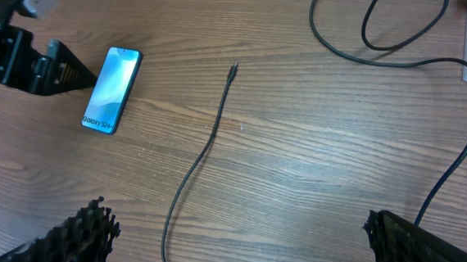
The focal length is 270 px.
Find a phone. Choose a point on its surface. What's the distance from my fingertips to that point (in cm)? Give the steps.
Where the fingertips would meet: pixel (244, 223), depth ≈ 9.5 cm
Phone: pixel (119, 72), depth ≈ 47.7 cm
Ahead = object depth − fingertip depth = 47.7 − 9.5 = 38.2 cm
Right of the fingertips ≈ -22.6 cm
Down from the fingertips ≈ -13.0 cm
Total distance = √(ahead² + right² + down²) = √(38.2² + (-22.6)² + (-13.0)²) = 46.2 cm
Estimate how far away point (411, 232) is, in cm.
7.5
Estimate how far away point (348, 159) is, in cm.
35.6
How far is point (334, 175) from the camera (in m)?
0.36
